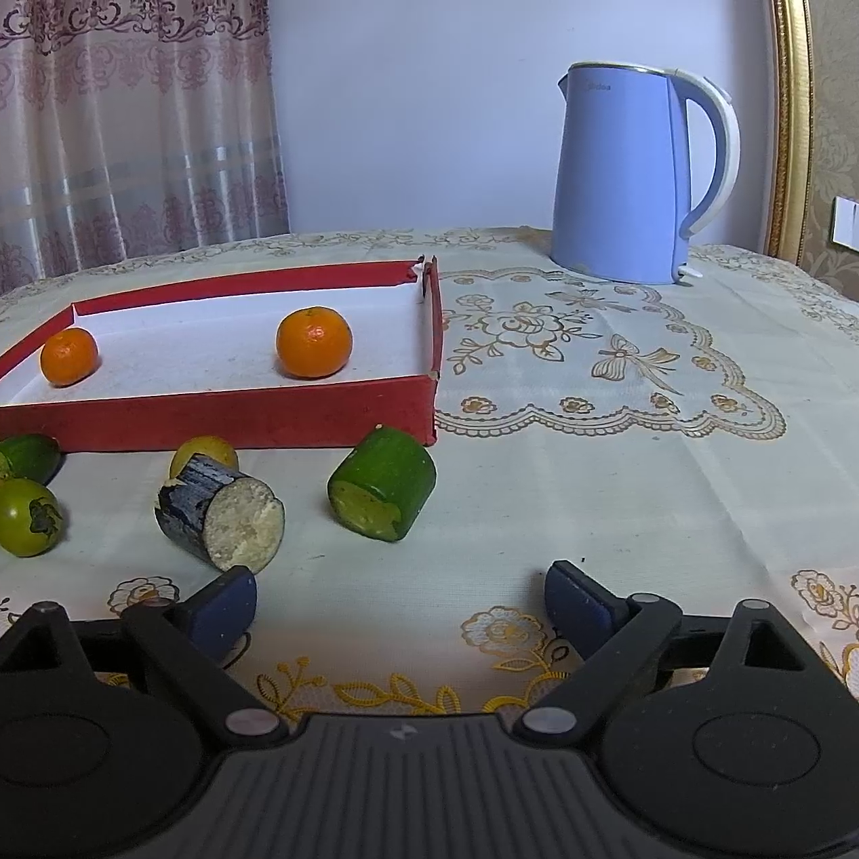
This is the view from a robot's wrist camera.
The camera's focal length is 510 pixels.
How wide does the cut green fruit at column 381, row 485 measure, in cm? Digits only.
3.0
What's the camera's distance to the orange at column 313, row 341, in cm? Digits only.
26.4
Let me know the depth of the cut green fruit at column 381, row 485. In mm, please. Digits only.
162
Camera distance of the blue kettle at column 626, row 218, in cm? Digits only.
41.2
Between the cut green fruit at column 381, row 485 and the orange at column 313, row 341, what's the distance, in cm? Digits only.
13.0
